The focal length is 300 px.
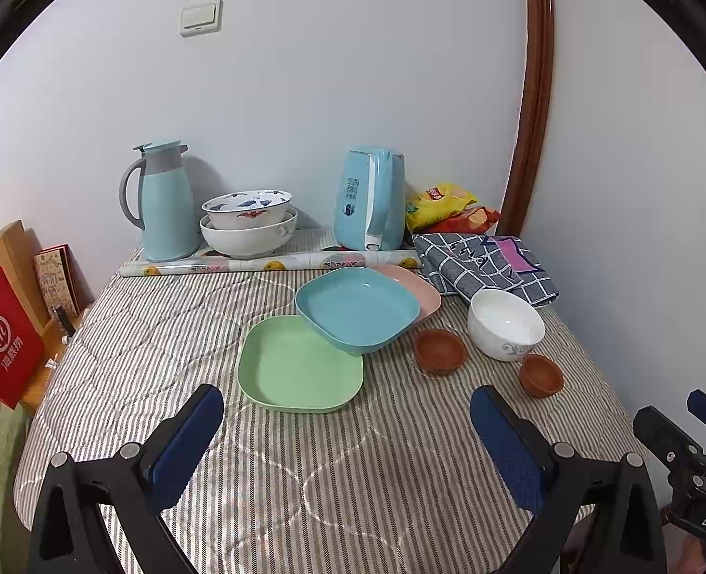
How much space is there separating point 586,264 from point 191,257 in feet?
2.816

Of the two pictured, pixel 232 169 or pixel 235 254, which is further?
pixel 232 169

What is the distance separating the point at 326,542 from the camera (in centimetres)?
18.5

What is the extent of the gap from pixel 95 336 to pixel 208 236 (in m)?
0.272

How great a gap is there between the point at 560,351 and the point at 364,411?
361 millimetres

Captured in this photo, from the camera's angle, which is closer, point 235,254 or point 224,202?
point 235,254

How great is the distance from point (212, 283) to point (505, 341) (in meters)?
0.470

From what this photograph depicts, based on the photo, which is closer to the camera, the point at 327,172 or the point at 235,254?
the point at 235,254

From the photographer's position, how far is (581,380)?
1.157ft

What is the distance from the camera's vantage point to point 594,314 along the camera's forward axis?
1.630ft

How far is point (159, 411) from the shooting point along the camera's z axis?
269mm

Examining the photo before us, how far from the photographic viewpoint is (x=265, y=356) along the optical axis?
35.7 centimetres

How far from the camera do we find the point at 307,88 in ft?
1.720

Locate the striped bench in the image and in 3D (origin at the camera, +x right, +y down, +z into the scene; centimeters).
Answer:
(304, 488), at (-4.5, 18.8, 22.8)

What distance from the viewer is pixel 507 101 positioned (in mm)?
590

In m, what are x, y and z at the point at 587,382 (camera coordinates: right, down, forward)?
(0.381, 0.147, 0.349)

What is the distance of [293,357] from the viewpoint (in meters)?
0.361

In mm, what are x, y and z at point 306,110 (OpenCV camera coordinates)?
(-98, -381, 551)
